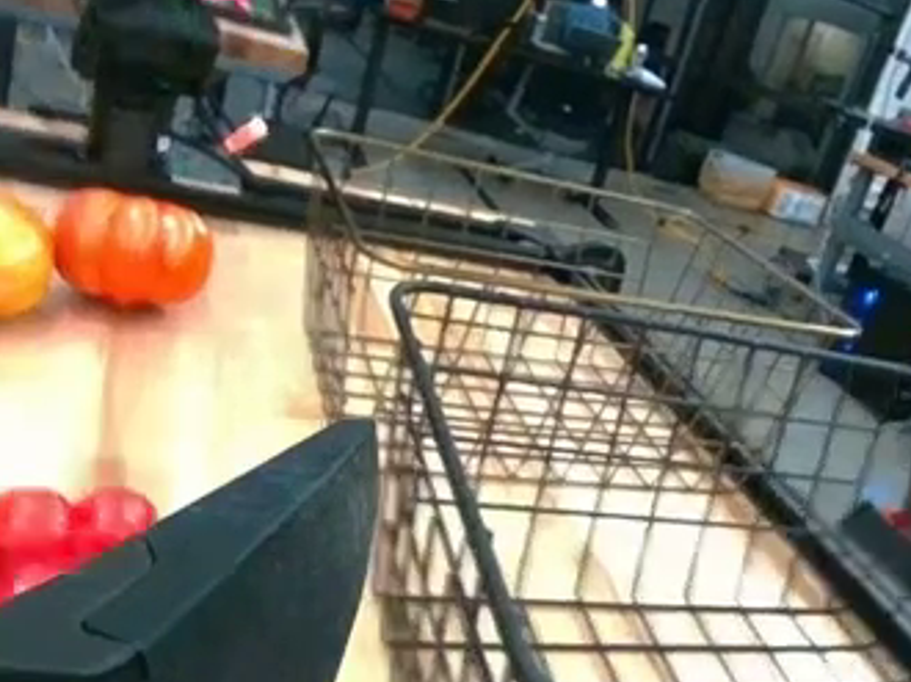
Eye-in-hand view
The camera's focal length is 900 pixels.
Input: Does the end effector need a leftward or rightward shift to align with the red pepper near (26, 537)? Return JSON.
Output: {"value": "left"}
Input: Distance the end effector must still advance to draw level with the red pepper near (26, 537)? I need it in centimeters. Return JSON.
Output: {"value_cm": 9.8}
